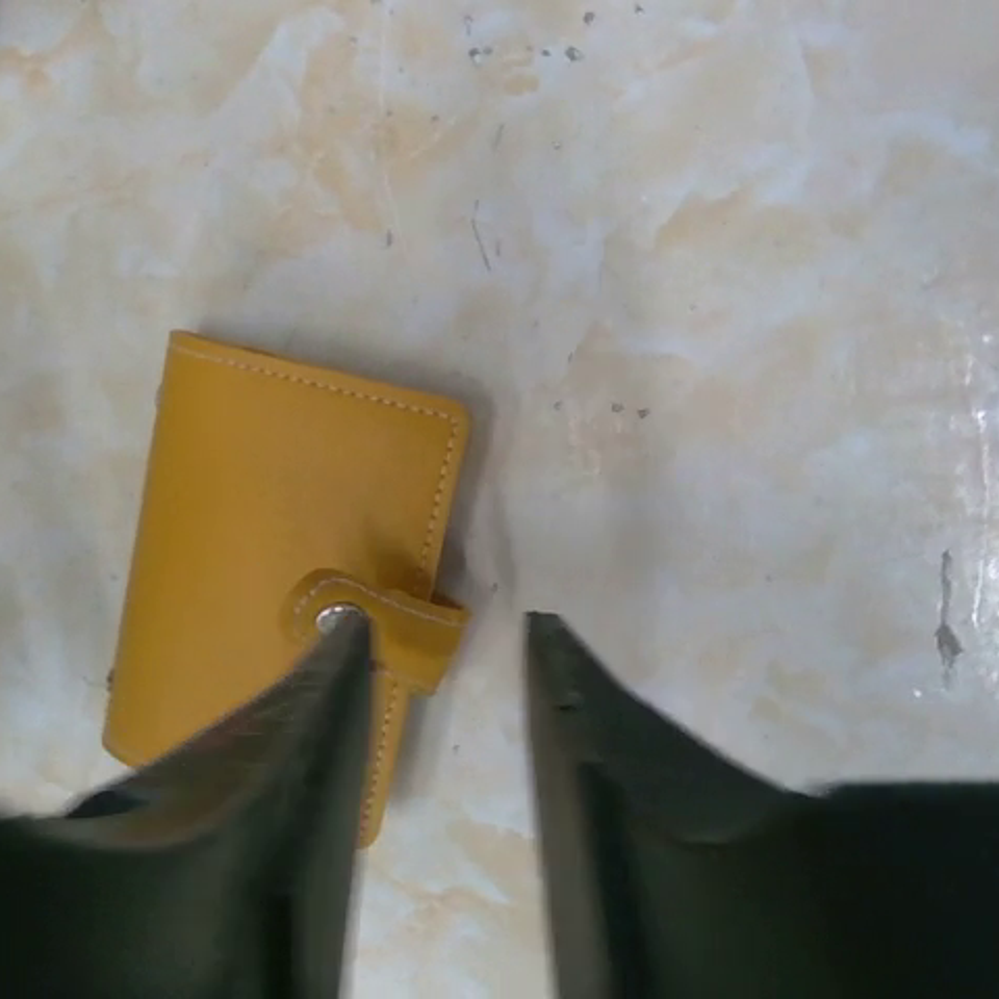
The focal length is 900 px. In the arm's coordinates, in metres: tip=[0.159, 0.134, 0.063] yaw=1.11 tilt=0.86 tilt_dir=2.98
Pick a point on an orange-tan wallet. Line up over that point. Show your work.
Orange-tan wallet: pixel (309, 456)
Spot straight below the gripper: (536, 585)
Offset right in the image ≈ -0.046 m
Offset up in the image ≈ 0.028 m
Image right, in the arm's axes = (cos(yaw), sin(yaw)) = (cos(1.11), sin(1.11)) = (0.445, 0.896)
Image up, in the arm's axes = (-sin(yaw), cos(yaw)) = (-0.896, 0.445)
Move = offset right · image right + offset up · image up = -0.046 · (0.445, 0.896) + 0.028 · (-0.896, 0.445) = (-0.046, -0.029) m
Target = tip + move = (0.159, 0.134) + (-0.046, -0.029) = (0.113, 0.105) m
Length of the move = √((-0.046)² + (-0.029)²) = 0.054 m
Already lined up (within 0.02 m)? 0.054 ≥ 0.02, so no
